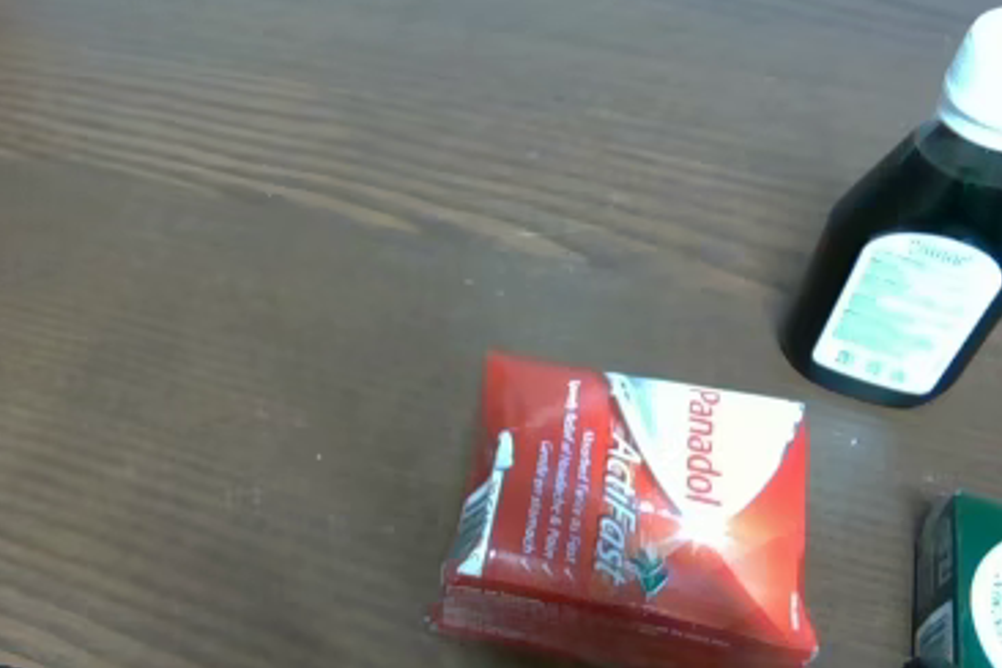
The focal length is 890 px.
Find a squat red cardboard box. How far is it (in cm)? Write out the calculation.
Location: (622, 568)
Opposite edges: (473, 488), (803, 554)
Apparent size = sqrt((803 - 473)**2 + (554 - 488)**2) = 337 px
Real size ~ 7.8 cm
Distance = focal length * real size / apparent size = 890 * 7.8 / 337 = 20.6 cm
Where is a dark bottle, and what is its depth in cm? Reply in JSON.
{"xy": [921, 266], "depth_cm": 23.1}
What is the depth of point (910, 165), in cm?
22.3
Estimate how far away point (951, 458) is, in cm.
26.0
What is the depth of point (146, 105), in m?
0.36
